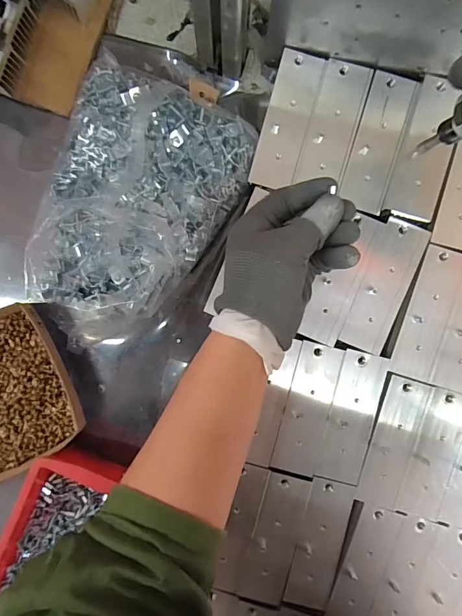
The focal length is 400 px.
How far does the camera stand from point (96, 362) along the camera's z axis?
405 millimetres

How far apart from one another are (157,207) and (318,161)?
153mm

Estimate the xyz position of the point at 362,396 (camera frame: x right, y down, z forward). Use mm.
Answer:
(124, 84, 376)

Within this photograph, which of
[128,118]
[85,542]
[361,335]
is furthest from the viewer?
[361,335]

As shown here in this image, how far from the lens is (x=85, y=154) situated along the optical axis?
36.0 centimetres

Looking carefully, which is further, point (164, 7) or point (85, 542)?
point (164, 7)

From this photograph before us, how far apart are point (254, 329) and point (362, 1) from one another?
0.818 feet

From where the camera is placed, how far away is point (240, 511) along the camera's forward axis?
0.38 metres

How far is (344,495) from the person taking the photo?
1.251 feet

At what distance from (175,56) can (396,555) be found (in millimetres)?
514

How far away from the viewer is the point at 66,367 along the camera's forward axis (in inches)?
15.13

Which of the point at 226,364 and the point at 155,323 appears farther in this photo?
the point at 155,323

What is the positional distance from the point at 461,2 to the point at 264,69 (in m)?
0.18

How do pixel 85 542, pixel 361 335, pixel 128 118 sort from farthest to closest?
pixel 361 335
pixel 128 118
pixel 85 542

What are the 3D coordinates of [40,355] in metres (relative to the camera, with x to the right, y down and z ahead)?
(-0.176, 0.044, 0.369)

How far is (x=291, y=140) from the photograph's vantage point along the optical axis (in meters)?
0.36

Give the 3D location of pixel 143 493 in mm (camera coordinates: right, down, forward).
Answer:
(-57, 120, 259)

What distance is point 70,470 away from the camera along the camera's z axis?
1.176 ft

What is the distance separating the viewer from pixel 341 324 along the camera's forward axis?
14.75 inches

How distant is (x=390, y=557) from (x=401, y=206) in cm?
33.2

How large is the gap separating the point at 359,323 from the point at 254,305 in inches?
6.16

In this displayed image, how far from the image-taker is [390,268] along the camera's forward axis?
1.216 ft

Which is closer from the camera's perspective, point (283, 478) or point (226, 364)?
point (226, 364)
